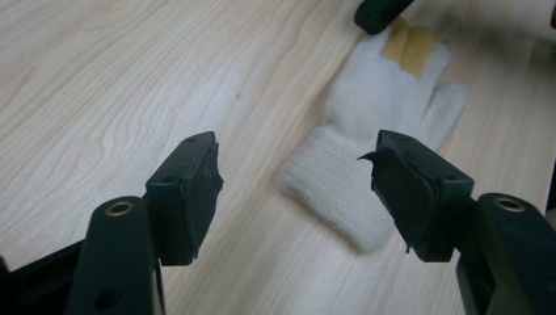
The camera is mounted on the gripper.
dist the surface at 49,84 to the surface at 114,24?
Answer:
Around 6.5 cm.
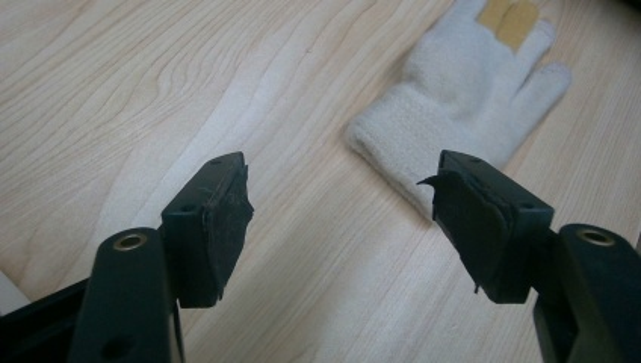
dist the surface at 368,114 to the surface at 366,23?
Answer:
Around 8.8 cm.
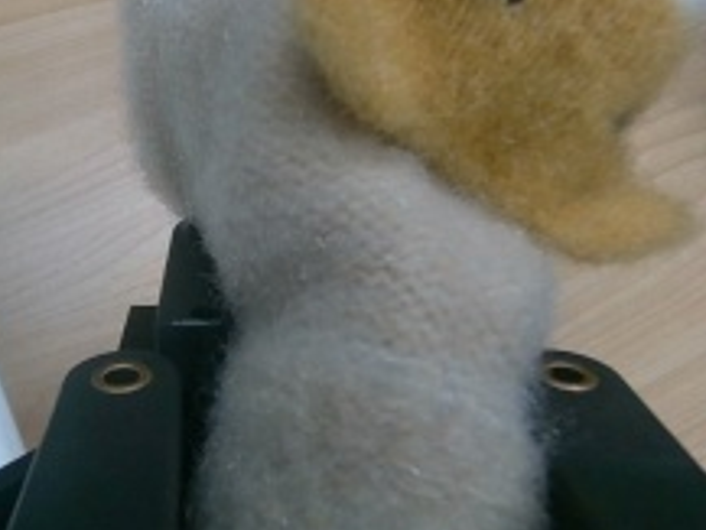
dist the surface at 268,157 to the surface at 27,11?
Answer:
Around 26.4 cm.
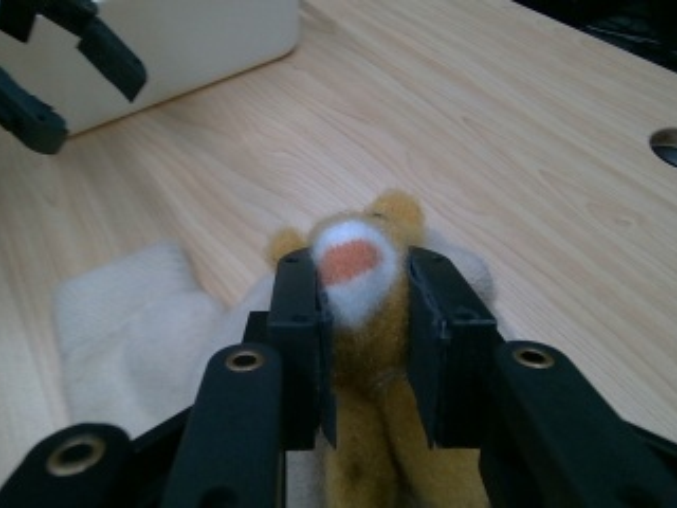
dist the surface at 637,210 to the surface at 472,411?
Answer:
Around 29.0 cm.
